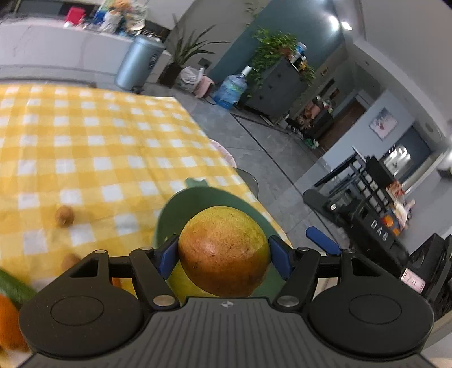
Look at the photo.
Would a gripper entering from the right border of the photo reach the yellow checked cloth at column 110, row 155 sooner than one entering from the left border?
no
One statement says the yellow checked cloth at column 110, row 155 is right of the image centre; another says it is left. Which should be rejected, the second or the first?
the first
